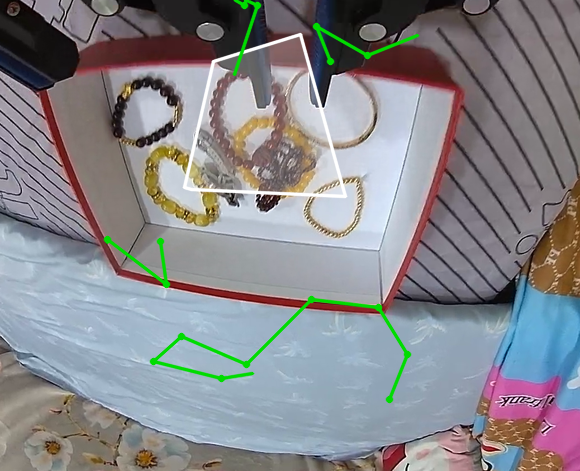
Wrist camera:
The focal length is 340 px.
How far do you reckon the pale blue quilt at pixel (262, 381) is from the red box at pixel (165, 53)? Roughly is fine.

18 in

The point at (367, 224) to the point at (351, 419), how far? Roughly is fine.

19 in

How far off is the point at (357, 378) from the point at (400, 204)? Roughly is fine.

11 in

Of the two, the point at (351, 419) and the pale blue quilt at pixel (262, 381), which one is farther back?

the point at (351, 419)

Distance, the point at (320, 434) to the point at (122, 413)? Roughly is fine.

25 in

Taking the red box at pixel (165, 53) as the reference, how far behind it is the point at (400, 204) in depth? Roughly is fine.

4 in

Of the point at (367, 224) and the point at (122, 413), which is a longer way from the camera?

the point at (122, 413)

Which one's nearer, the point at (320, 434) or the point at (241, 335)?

the point at (241, 335)

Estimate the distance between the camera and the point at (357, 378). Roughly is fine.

17 in

